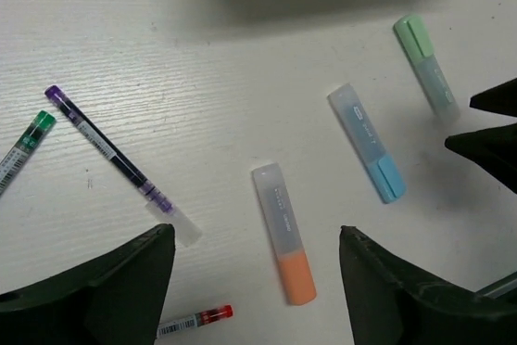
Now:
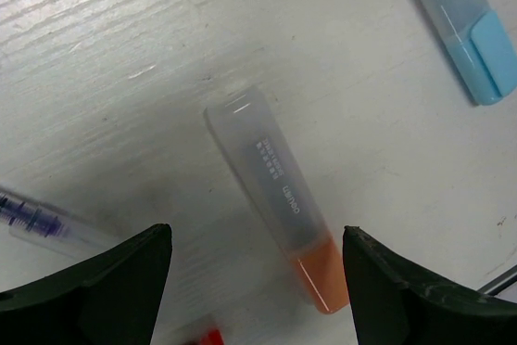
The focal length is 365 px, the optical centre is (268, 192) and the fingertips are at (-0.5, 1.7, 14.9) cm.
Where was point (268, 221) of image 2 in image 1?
[272, 234]
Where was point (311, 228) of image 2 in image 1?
[295, 242]
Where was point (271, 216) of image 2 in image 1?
[274, 230]
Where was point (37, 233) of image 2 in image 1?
[160, 210]
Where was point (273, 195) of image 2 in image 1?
[278, 217]
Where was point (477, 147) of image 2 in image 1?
[387, 228]
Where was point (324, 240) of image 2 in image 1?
[300, 252]
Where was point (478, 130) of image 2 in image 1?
[386, 217]
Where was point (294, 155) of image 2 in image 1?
[290, 202]
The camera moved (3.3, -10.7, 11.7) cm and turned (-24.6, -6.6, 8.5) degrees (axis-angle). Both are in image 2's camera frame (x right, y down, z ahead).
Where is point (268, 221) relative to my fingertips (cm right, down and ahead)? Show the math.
In image 1: (272, 234)
Lens distortion: small
Corrected for the turn = (272, 234) rotated by (24.6, 6.6, -8.5) degrees = (310, 69)
Parallax in y = 69 − 221 = -152 px
Pixels from centre = 69 − 192 = -123 px
Depth = (focal length × move down − pixels from centre × move ahead) ÷ parallax = (365 × (-10.7) − (-123) × 11.7) ÷ (-152) = (-3905.5 − (-1439.1)) ÷ (-152) = -2466.4 ÷ (-152) = 16.2 cm
Right of the camera = (x − centre x) × depth ÷ focal length = (268 − 268) × 16.2 ÷ 365 = 0.0 cm
Down from the camera = (y − centre y) × depth ÷ focal length = (221 − 192) × 16.2 ÷ 365 = 1.3 cm
Offset = (right, down, depth) − fingertips = (0.0, 1.3, 16.2) − (-0.5, 1.7, 14.9) = (0.5, -0.4, 1.3) cm
If I closed now, would that point be between the fingertips? maybe
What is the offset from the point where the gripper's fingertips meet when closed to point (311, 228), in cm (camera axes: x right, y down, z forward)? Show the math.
In image 1: (295, 242)
Lens distortion: small
Corrected for the turn = (295, 242) rotated by (24.6, 6.6, -8.5) degrees = (336, 73)
Parallax in y = 73 − 228 = -155 px
Pixels from centre = 73 − 192 = -119 px
Depth = (focal length × move down − pixels from centre × move ahead) ÷ parallax = (365 × (-10.7) − (-119) × 11.7) ÷ (-155) = (-3905.5 − (-1392.3)) ÷ (-155) = -2513.2 ÷ (-155) = 16.2 cm
Right of the camera = (x − centre x) × depth ÷ focal length = (311 − 268) × 16.2 ÷ 365 = 1.9 cm
Down from the camera = (y − centre y) × depth ÷ focal length = (228 − 192) × 16.2 ÷ 365 = 1.6 cm
Offset = (right, down, depth) − fingertips = (1.9, 1.6, 16.2) − (-0.5, 1.7, 14.9) = (2.4, -0.1, 1.3) cm
If I closed now, would that point be between the fingertips? maybe
